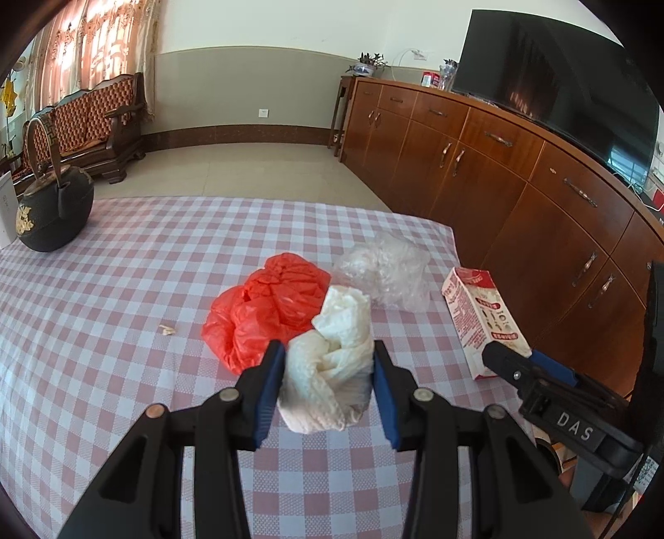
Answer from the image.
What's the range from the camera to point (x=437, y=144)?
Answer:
0.978 metres.
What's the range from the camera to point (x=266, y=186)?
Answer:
1.420 metres.
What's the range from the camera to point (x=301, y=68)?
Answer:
1.681 metres.
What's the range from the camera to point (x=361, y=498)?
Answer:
0.109 metres.
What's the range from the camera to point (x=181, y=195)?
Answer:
1.232 metres.
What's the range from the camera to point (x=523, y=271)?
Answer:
0.685 metres.
